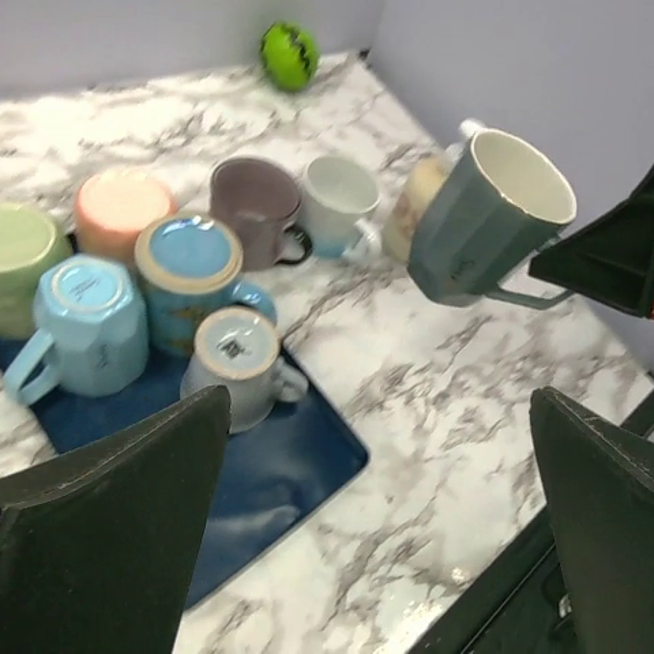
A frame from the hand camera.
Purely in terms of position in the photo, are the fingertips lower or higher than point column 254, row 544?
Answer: higher
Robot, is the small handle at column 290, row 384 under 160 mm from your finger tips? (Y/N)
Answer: N
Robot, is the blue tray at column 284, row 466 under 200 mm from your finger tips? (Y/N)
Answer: N
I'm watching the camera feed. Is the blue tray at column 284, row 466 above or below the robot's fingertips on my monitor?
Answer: below
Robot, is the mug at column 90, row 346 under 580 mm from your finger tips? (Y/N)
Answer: Y
